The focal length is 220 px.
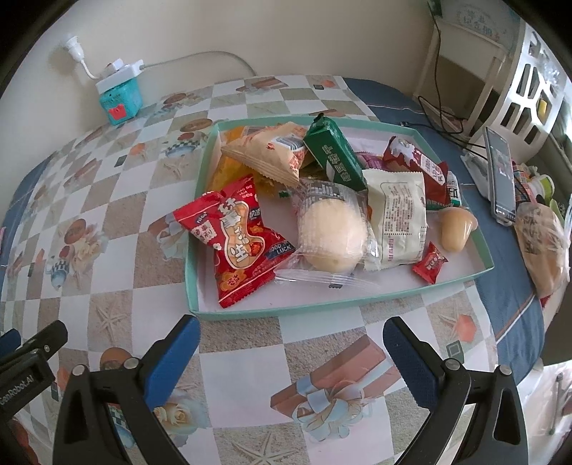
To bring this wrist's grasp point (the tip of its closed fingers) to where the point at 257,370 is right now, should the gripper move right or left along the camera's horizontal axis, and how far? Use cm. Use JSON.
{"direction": "left", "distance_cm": 2.5}

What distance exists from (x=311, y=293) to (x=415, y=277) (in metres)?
0.102

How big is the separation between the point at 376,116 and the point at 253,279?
35.8 cm

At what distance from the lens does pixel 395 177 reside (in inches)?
6.48

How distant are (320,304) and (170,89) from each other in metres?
0.549

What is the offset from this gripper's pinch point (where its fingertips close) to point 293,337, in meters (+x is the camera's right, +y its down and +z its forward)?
(0.002, 0.029, 0.030)

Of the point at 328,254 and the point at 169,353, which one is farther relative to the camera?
the point at 328,254

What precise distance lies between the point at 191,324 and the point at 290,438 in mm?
115

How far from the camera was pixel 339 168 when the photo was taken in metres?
0.175

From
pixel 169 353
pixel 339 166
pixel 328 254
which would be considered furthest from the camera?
pixel 339 166

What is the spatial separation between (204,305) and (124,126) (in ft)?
1.429

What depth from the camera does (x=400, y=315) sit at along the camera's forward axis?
0.555ft

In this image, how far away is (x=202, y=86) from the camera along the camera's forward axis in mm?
367

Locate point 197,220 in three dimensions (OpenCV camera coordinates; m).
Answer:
(-0.067, -0.023, 0.150)

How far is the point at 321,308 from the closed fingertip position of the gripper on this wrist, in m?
0.044

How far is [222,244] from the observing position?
14.2 centimetres

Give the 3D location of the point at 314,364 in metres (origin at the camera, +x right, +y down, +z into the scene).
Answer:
(0.019, 0.084, 0.149)

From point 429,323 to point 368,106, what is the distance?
15.13 inches

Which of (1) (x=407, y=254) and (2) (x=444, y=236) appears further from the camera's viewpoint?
(2) (x=444, y=236)

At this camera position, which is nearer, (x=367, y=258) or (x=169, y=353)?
(x=169, y=353)

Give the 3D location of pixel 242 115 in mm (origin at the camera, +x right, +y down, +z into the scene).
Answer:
(-75, -216, 295)

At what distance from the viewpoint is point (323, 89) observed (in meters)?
0.358

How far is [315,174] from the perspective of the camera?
7.54 inches

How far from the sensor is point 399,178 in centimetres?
16.5

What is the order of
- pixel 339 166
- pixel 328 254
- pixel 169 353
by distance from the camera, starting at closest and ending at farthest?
1. pixel 169 353
2. pixel 328 254
3. pixel 339 166

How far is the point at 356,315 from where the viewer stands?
0.554 feet

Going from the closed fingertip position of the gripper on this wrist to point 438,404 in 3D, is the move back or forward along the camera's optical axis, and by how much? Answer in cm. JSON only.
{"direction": "back", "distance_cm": 8.5}
